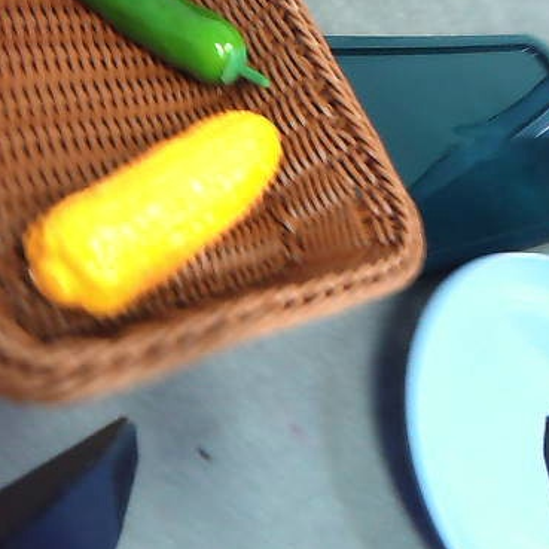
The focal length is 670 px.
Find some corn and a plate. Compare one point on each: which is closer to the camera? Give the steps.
Corn: at (118, 235), depth ≈ 24.3 cm
Plate: at (518, 342), depth ≈ 39.3 cm
Compare the depths: 24.3 < 39.3
Closer: corn
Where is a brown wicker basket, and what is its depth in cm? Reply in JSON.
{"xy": [79, 98], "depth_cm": 31.7}
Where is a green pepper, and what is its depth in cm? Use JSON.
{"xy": [188, 34], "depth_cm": 32.6}
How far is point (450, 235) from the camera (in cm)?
40.1
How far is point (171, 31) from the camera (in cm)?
32.6
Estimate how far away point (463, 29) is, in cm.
51.5
